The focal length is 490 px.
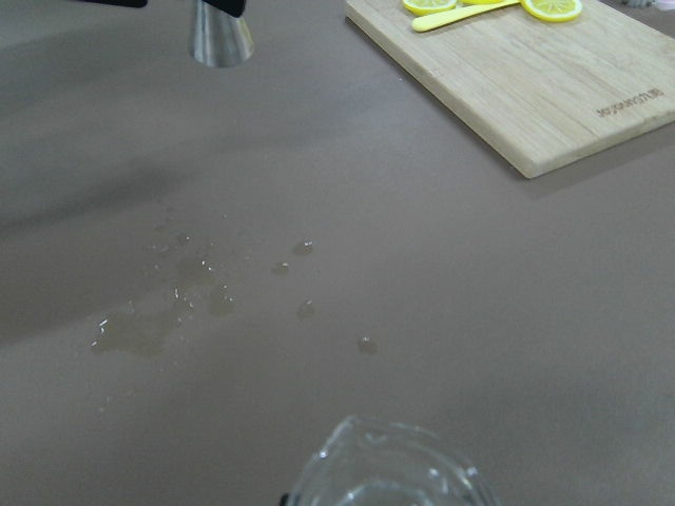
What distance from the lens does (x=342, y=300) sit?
317mm

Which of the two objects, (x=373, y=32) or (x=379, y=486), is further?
(x=373, y=32)

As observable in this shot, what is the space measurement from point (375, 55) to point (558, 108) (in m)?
0.20

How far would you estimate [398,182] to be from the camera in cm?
38.5

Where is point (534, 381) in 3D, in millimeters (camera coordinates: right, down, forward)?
(110, 73, 275)

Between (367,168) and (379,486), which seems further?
(367,168)

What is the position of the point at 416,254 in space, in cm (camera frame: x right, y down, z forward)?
(5.4, 0.2, 33.8)

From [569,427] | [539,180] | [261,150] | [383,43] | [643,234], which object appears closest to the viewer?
[569,427]

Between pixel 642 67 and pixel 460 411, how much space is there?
374 mm

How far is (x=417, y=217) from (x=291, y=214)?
94mm

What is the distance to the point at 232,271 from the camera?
0.34 meters

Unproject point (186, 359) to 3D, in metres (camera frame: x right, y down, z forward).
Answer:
(-0.092, 0.066, 0.295)

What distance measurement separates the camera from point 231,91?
48.2 cm

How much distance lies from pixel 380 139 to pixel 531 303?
7.56 inches

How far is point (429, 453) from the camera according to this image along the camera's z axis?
9.85 inches

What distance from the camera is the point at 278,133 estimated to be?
1.425 feet

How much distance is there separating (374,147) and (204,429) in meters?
0.26

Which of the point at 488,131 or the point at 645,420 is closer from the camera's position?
the point at 645,420

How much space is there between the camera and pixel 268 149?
421mm

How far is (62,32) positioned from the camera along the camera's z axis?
0.58m

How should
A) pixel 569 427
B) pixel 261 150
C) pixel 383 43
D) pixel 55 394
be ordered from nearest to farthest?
pixel 569 427 → pixel 55 394 → pixel 261 150 → pixel 383 43

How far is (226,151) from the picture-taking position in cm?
42.2

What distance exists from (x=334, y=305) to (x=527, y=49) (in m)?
0.34
